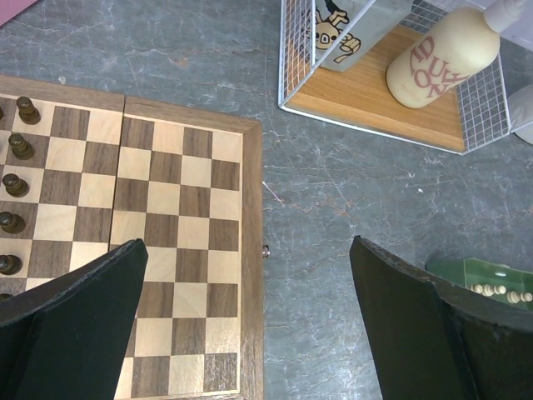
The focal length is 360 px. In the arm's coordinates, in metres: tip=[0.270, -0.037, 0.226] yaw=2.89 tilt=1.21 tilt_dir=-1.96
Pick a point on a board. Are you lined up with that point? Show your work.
Board: at (141, 170)
Going straight down, the gripper lands at: (175, 284)
Gap right in the picture ≈ -0.038 m
Gap up in the picture ≈ 0.103 m
Picture right, in the arm's axes = (cos(yaw), sin(yaw)) = (cos(2.89), sin(2.89)) = (-0.969, 0.249)
Picture up, in the arm's axes = (-sin(yaw), cos(yaw)) = (-0.249, -0.969)
Move = gap right × picture right + gap up × picture up = -0.038 × (-0.969, 0.249) + 0.103 × (-0.249, -0.969) = (0.011, -0.109) m
Target = tip + move = (0.270, -0.037) + (0.011, -0.109) = (0.281, -0.146) m
Distance to move = √(0.011² + (-0.109)²) = 0.110 m
Lined up (within 0.02 m)? 0.110 ≥ 0.02, so no
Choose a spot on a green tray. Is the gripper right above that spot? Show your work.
Green tray: at (468, 272)
Going straight down, the gripper lands at: (175, 284)
Gap right in the picture ≈ 0.378 m
Gap up in the picture ≈ 0.023 m
Picture right, in the arm's axes = (cos(yaw), sin(yaw)) = (cos(2.89), sin(2.89)) = (-0.969, 0.249)
Picture up, in the arm's axes = (-sin(yaw), cos(yaw)) = (-0.249, -0.969)
Move = gap right × picture right + gap up × picture up = 0.378 × (-0.969, 0.249) + 0.023 × (-0.249, -0.969) = (-0.372, 0.072) m
Target = tip + move = (0.270, -0.037) + (-0.372, 0.072) = (-0.102, 0.035) m
Distance to move = √((-0.372)² + 0.072²) = 0.379 m
Lined up (within 0.02 m)? 0.379 ≥ 0.02, so no
